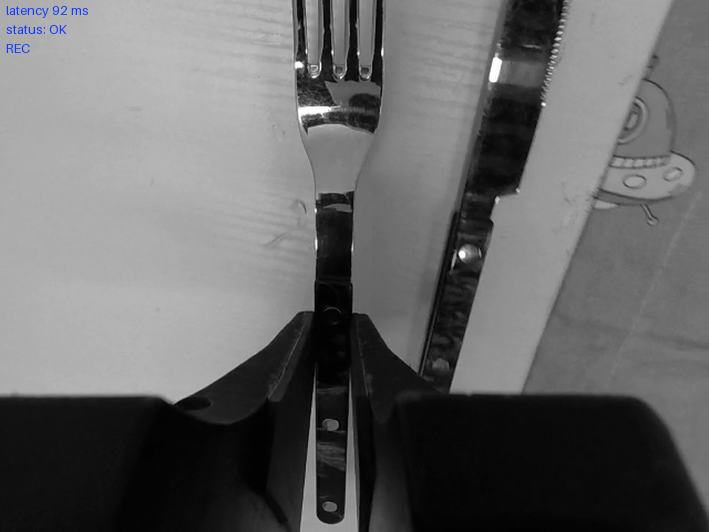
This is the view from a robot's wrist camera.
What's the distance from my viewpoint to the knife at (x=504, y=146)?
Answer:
133 mm.
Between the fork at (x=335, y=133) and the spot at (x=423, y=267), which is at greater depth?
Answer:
The spot at (x=423, y=267).
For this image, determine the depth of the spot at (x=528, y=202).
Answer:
142 mm.
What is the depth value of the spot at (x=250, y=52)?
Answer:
130 mm.
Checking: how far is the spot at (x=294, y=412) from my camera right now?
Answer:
95 mm.
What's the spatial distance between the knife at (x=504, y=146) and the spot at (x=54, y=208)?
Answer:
158 mm.
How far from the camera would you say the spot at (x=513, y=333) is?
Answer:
162 mm.
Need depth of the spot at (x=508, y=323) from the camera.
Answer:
161 mm.
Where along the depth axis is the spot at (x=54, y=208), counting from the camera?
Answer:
157 mm.
